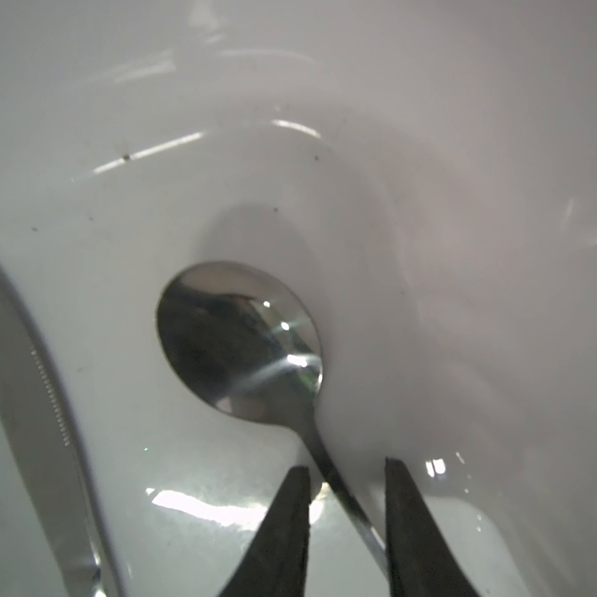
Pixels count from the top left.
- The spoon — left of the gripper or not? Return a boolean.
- true
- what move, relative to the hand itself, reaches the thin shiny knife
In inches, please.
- left: 3 inches, up: 1 inch, forward: 0 inches
